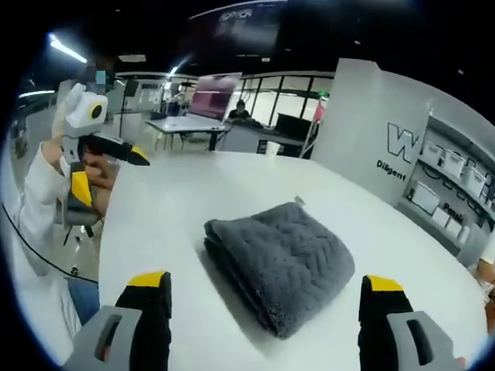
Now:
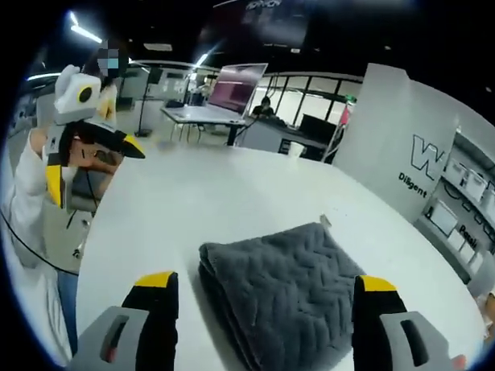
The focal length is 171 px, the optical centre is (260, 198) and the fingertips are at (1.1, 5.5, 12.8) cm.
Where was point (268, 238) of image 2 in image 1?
[256, 216]
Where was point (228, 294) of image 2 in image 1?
[231, 252]
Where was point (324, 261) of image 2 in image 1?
[301, 228]
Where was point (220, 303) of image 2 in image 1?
[224, 264]
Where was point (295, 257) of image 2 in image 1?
[278, 227]
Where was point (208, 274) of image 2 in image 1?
[214, 244]
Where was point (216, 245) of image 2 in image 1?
[217, 221]
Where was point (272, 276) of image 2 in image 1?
[263, 240]
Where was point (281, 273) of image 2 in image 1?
[269, 238]
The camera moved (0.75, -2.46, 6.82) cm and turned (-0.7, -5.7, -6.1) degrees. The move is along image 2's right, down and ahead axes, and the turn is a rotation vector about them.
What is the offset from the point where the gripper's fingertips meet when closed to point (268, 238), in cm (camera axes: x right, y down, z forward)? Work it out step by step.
Match in image 1: (256, 216)
Lens distortion: small
With the camera's turn undone = (256, 216) rotated by (0.7, 5.7, 6.1) degrees = (271, 214)
Disparity in y = 214 − 238 = -24 px
Pixels from centre = 214 − 198 = 16 px
Depth = (focal length × move down − pixels from centre × move ahead) ÷ disparity = (171 × (-2.46) − 16 × 6.82) ÷ (-24) = (-420.66 − 109.12) ÷ (-24) = -529.78 ÷ (-24) = 22.1 cm
Right of the camera = (x − centre x) × depth ÷ focal length = (268 − 260) × 22.1 ÷ 171 = 1.0 cm
Down from the camera = (y − centre y) × depth ÷ focal length = (238 − 198) × 22.1 ÷ 171 = 5.2 cm
Offset = (right, down, depth) − fingertips = (1.0, 5.2, 22.1) − (1.1, 5.5, 12.8) = (-0.1, -0.3, 9.3) cm
If I closed now, would that point be between the fingertips? no
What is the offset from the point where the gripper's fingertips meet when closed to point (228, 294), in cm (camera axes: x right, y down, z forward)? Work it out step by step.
Match in image 1: (231, 252)
Lens distortion: too large to triangulate
Depth by eye ≈ 13.5 cm
Right of the camera ≈ -2.9 cm
Down from the camera ≈ 8.6 cm
Offset = (right, down, depth) − fingertips = (-2.9, 8.6, 13.5) − (1.1, 5.5, 12.8) = (-4.0, 3.1, 0.7) cm
If I closed now, would that point be between the fingertips? no
